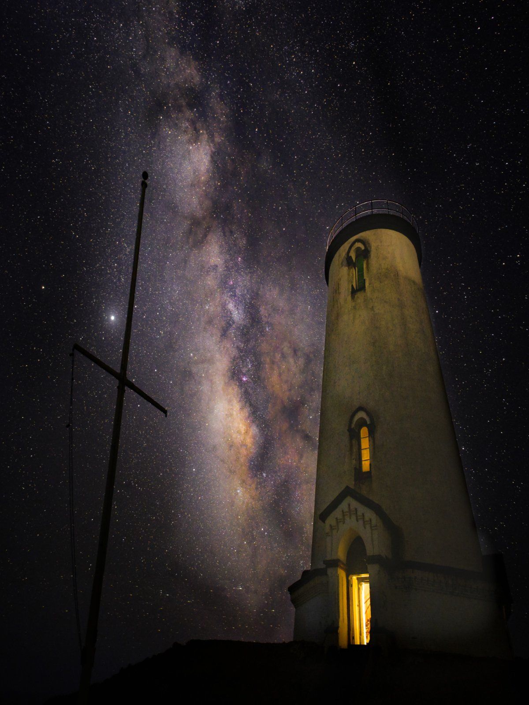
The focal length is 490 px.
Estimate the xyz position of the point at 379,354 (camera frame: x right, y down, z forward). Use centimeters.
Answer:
(398, 5, 1683)

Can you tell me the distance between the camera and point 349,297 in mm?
19016

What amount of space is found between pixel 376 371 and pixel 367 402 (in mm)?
1115

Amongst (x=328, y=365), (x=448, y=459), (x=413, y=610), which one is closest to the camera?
(x=413, y=610)

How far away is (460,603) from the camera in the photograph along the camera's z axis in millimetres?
12977

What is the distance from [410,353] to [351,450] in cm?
393

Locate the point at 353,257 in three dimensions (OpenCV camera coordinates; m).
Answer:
(3.65, -3.87, 19.94)

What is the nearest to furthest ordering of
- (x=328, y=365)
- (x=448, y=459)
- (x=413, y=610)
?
(x=413, y=610) → (x=448, y=459) → (x=328, y=365)

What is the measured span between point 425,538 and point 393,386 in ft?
15.6

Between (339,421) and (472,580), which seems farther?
(339,421)

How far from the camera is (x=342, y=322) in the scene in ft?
61.6

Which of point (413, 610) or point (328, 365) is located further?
point (328, 365)

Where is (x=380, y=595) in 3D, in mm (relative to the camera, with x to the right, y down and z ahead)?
(3053, 6389, 12812)

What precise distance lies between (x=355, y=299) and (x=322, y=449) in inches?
231

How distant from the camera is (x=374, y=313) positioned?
701 inches

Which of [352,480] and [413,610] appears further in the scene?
[352,480]

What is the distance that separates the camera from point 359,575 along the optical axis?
14203 millimetres

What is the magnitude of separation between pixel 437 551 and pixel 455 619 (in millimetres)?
1648

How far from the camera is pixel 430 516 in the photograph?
13.9 m

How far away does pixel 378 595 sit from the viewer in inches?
504

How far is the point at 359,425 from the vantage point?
1625cm

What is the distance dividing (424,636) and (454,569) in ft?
6.26

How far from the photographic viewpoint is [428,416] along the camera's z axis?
15.7 metres
